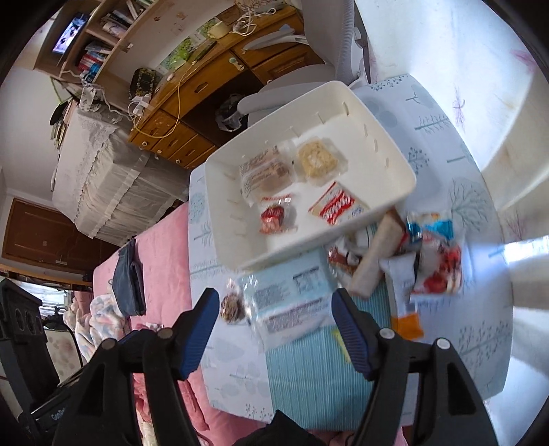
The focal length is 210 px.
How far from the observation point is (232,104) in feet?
4.171

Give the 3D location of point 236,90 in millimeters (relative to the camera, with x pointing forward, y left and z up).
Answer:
(1224, 278, 1048)

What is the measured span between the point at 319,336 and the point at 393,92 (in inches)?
19.35

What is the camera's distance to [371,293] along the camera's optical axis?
0.274 meters

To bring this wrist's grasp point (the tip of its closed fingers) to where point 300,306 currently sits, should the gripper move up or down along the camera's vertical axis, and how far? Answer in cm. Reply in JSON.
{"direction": "down", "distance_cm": 6.7}

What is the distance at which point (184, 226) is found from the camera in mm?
730

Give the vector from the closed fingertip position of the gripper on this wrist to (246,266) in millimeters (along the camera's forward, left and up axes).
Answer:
(180, 45, -9)

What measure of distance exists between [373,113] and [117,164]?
139.5 cm

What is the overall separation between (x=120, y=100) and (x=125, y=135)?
0.878 feet

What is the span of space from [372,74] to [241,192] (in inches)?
16.71

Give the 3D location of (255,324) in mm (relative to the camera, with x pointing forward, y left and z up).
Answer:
(312, 33, -140)

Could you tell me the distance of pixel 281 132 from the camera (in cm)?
37.9

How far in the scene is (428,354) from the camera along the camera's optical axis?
0.062 m

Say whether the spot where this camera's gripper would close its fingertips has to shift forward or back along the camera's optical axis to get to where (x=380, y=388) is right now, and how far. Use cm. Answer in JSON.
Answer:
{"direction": "back", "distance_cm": 8.0}

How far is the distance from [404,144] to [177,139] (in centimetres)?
122.9

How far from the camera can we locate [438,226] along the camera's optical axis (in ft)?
0.766

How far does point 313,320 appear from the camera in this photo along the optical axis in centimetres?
28.6

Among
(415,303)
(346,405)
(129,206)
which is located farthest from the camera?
(129,206)

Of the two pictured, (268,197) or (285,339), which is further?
(268,197)

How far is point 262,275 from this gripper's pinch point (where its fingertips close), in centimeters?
20.3

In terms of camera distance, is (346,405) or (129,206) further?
(129,206)

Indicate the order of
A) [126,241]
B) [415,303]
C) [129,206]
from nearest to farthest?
[415,303], [129,206], [126,241]

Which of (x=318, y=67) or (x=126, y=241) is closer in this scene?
(x=318, y=67)

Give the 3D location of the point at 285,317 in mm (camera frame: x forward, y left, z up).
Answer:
(298, -15, -121)

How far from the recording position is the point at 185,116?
100.3 centimetres

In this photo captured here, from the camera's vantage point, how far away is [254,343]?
36.6 cm

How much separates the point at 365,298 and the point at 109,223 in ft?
7.116
